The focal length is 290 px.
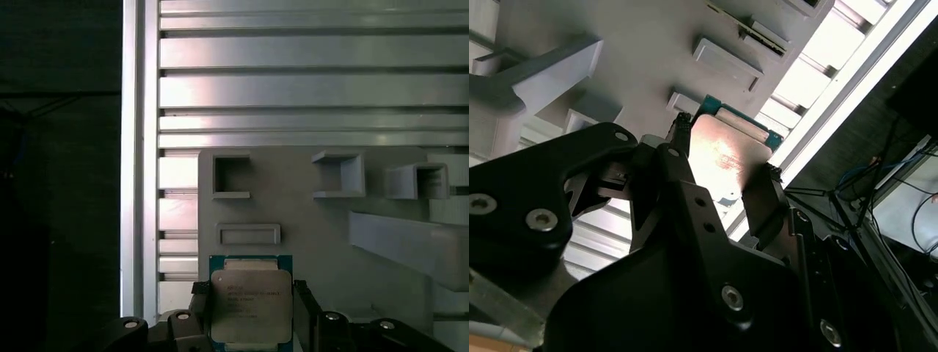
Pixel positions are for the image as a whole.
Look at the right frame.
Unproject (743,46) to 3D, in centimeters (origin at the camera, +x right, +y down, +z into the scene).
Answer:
(3.3, -10.0, 22.9)

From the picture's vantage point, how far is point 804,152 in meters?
0.289

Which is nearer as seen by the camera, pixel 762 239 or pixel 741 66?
pixel 762 239

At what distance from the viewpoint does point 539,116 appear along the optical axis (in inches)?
10.54

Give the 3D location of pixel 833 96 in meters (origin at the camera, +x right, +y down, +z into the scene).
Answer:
(0.117, -0.069, 0.258)

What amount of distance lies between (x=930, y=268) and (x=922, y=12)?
1795 millimetres

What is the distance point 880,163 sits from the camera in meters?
1.080

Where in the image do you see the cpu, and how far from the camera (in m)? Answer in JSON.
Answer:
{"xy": [727, 156], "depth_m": 0.147}

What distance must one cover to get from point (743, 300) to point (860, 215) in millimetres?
1102

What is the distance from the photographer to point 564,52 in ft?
0.594

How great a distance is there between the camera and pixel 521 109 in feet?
0.408

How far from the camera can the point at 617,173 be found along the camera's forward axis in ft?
0.356

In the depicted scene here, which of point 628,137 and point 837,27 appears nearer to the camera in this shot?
point 628,137

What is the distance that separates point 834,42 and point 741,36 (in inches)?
3.08

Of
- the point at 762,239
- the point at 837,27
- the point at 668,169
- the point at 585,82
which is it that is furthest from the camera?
the point at 585,82

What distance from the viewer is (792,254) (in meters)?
0.094

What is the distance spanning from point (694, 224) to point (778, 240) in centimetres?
4.9

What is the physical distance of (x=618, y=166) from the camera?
0.106 m
